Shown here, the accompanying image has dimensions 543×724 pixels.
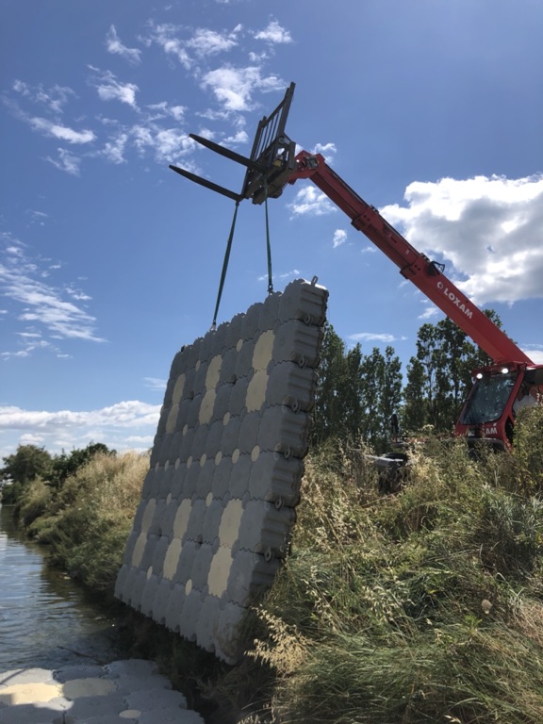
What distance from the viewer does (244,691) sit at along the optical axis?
457cm

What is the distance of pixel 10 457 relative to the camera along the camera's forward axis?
5131 centimetres

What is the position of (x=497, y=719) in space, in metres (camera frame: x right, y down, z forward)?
(1.06, 1.68, 2.77)

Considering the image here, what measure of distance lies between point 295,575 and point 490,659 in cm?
196

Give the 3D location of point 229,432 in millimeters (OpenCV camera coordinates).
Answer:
(-460, 770, 6465)

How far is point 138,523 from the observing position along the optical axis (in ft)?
27.9

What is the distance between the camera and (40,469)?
141 ft

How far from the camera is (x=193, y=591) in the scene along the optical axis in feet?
20.1

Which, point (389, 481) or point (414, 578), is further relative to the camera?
point (389, 481)

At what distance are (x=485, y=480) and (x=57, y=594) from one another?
27.7ft

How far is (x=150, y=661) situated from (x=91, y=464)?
16705 millimetres

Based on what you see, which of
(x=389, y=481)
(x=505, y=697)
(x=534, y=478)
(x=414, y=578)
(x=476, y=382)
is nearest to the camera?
(x=505, y=697)

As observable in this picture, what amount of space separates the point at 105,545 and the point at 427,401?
10328 millimetres

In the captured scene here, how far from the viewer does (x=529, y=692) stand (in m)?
2.84

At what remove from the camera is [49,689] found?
5352 millimetres

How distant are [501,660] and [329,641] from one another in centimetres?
118

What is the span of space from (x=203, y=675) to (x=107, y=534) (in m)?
7.00

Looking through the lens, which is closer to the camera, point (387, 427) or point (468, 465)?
point (468, 465)

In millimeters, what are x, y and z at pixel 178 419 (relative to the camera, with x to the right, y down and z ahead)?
(-1280, 786, 8133)

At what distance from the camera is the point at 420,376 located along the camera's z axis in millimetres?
18125

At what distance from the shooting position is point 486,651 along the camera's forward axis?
319 centimetres

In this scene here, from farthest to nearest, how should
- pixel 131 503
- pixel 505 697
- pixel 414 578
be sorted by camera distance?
1. pixel 131 503
2. pixel 414 578
3. pixel 505 697
